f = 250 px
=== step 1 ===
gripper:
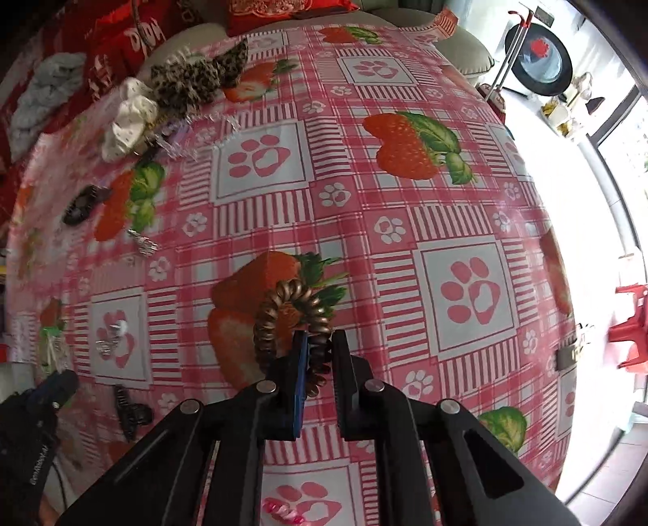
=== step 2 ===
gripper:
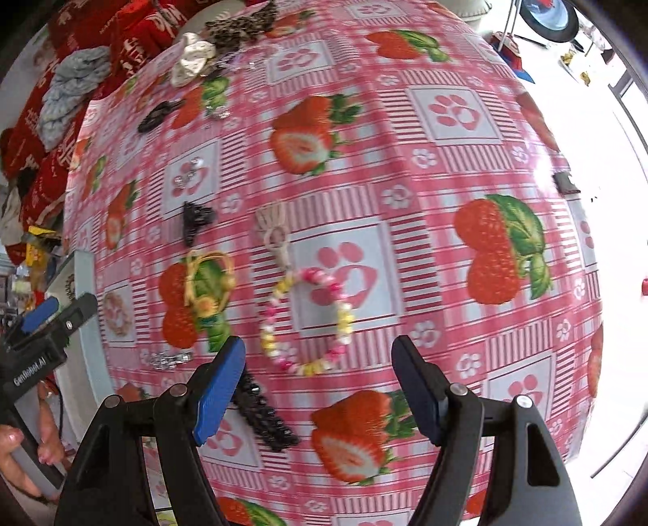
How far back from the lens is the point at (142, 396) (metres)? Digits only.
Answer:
0.200
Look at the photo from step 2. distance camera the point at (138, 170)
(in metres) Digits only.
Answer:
0.232
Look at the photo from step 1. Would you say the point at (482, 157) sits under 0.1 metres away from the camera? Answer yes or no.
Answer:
No
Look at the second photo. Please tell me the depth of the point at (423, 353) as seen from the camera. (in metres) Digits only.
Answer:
0.148
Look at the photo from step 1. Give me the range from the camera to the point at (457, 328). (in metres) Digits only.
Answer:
0.132
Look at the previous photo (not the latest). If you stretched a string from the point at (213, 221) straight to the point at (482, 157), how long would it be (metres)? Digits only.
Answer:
0.223
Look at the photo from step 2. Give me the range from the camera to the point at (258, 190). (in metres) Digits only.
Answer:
0.187
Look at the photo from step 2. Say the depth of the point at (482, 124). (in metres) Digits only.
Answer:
0.150
